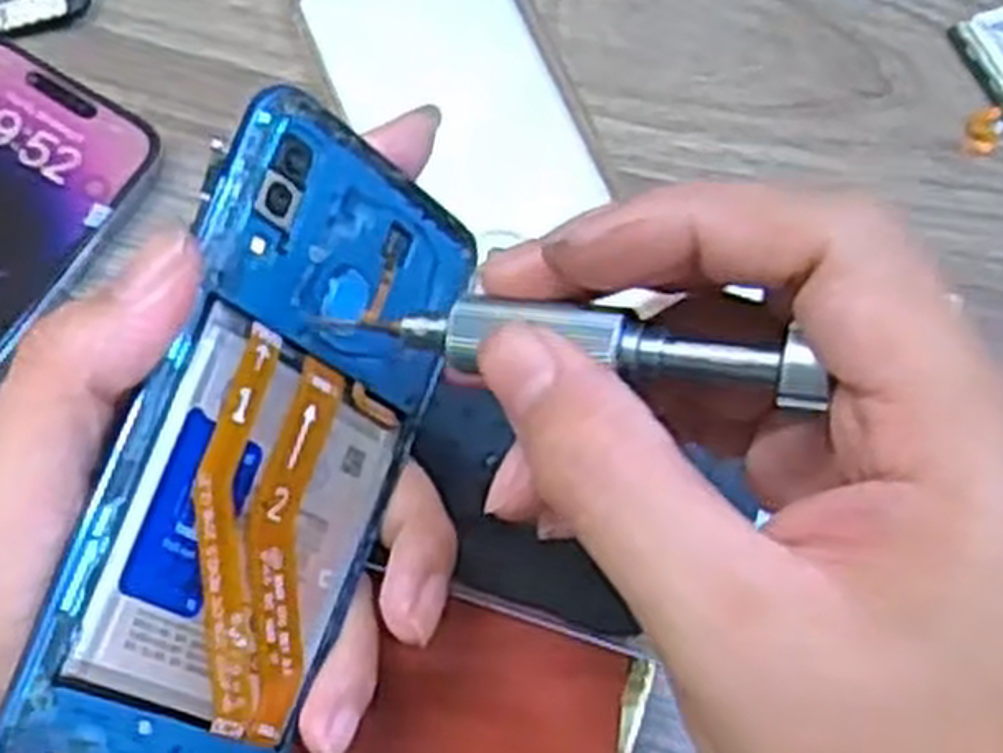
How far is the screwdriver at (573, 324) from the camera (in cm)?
24.1
